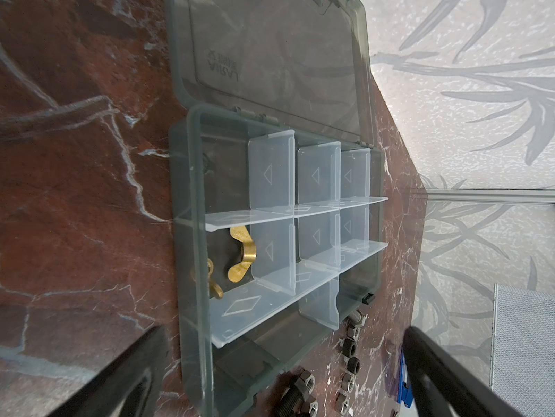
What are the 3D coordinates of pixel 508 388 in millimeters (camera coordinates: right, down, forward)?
(609, 443, 587)

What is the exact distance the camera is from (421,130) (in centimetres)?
57.2

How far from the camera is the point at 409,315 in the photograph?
2.329 ft

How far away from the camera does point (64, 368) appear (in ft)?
0.45

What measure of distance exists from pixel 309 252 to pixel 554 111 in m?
0.56

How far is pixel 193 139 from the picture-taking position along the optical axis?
0.443 feet

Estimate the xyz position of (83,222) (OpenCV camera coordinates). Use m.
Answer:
(-0.112, 0.007, 0.140)

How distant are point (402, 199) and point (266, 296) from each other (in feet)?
1.73

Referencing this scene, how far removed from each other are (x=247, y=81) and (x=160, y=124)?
9.1 centimetres

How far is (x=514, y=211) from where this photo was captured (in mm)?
688

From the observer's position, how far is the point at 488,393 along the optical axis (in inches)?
2.33

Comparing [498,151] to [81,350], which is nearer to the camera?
[81,350]

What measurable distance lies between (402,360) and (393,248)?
1.117ft

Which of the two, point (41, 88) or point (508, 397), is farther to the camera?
point (508, 397)

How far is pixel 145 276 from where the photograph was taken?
16.5cm

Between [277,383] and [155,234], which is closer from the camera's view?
[155,234]

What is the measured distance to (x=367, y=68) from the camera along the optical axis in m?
0.37
